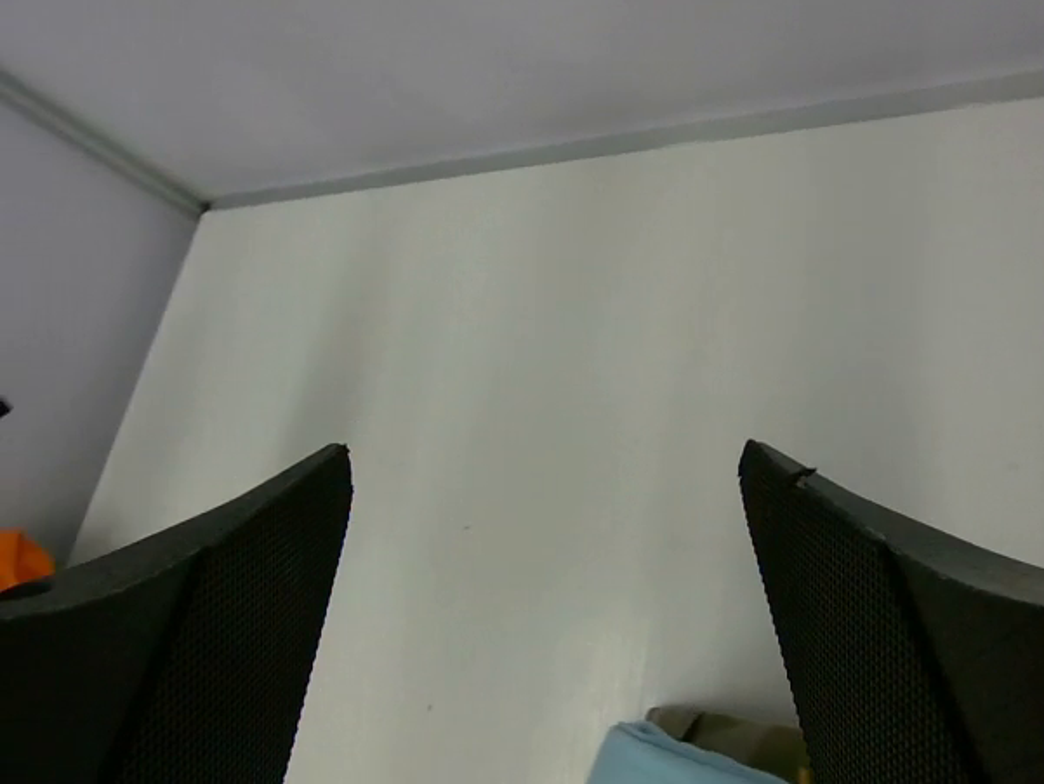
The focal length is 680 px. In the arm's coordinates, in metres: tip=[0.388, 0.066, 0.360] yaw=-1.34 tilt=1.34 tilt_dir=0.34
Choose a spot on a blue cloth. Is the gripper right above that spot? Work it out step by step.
Blue cloth: at (638, 753)
Where the gripper would land: (781, 612)
Offset right in the picture ≈ -0.066 m
Offset up in the picture ≈ -0.074 m
Picture right, in the arm's axes = (cos(yaw), sin(yaw)) = (cos(-1.34), sin(-1.34)) = (0.229, -0.973)
Picture up, in the arm's axes = (-sin(yaw), cos(yaw)) = (0.973, 0.229)
Move = offset right × picture right + offset up × picture up = -0.066 × (0.229, -0.973) + (-0.074) × (0.973, 0.229) = (-0.087, 0.047) m
New position = tip + move = (0.388, 0.066) + (-0.087, 0.047) = (0.301, 0.113) m
Length of the move = √((-0.087)² + 0.047²) = 0.099 m
Lined up (within 0.02 m)? 0.099 ≥ 0.02, so no
